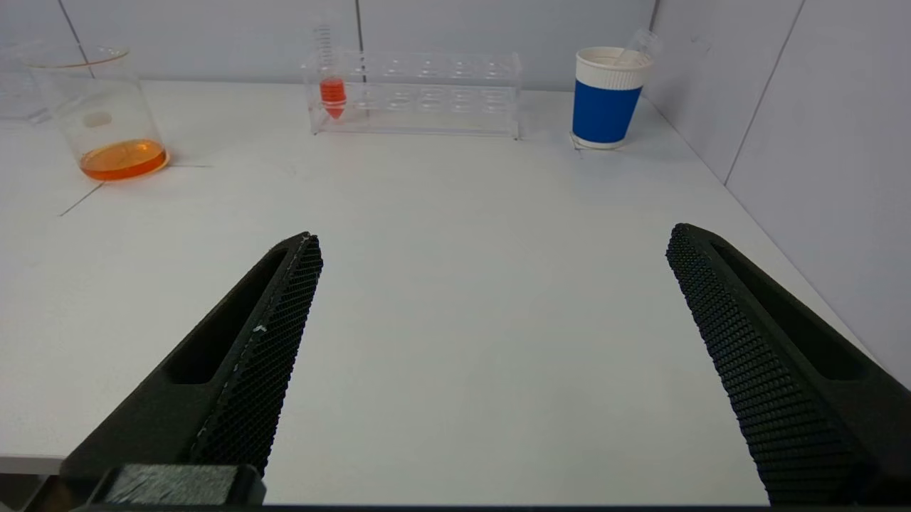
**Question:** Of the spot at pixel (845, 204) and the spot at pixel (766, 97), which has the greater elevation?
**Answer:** the spot at pixel (766, 97)

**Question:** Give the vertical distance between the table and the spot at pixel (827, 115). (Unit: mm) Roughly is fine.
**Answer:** approx. 101 millimeters

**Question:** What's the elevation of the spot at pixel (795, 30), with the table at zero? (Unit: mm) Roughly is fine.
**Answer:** approx. 141 millimeters

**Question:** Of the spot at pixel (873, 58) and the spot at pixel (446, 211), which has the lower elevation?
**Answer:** the spot at pixel (446, 211)

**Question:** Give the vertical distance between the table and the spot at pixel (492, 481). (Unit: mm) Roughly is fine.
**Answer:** approx. 0 millimeters

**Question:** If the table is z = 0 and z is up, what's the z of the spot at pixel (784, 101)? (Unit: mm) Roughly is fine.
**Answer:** approx. 94 millimeters

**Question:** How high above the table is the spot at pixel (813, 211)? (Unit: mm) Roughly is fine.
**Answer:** approx. 41 millimeters

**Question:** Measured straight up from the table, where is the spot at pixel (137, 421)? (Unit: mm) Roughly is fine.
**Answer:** approx. 153 millimeters

